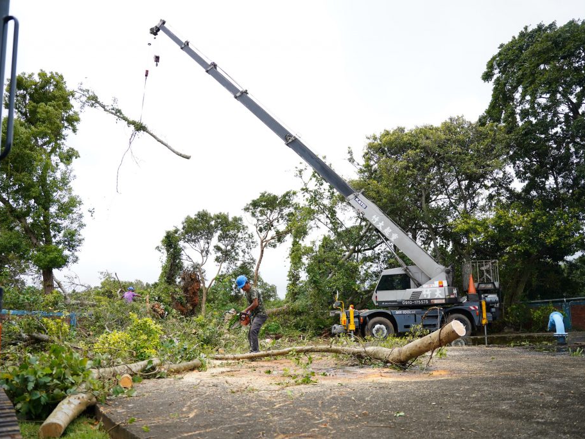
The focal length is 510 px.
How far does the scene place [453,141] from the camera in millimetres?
21703

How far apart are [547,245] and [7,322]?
58.9 ft

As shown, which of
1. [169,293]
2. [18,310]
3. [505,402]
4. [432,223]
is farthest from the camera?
[432,223]

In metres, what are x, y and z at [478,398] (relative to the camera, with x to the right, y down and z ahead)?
(1.91, 1.84, 5.25)

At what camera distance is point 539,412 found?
456cm

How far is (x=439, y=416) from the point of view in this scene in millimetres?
4471

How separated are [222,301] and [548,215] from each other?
45.7 ft

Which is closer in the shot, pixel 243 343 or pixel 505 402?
pixel 505 402

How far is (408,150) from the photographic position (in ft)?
72.8

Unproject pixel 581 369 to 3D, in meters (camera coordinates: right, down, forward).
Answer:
(4.33, 2.24, 7.67)

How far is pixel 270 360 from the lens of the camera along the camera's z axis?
982cm

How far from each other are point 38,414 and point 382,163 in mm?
18758

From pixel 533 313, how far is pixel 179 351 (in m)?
16.1

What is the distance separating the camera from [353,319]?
625 inches

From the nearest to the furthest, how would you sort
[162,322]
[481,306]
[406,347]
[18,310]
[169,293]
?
[406,347]
[18,310]
[162,322]
[481,306]
[169,293]

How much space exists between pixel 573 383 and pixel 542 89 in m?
16.4

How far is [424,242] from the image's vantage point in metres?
23.5

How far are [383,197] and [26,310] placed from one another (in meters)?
15.7

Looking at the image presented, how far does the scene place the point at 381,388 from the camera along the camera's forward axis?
6.04m

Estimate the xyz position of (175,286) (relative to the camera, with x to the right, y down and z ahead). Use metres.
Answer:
(-4.67, 2.70, 20.25)

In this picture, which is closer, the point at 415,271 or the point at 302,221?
the point at 415,271

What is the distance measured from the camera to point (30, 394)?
4.96 metres

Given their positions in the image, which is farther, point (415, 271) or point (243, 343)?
point (415, 271)
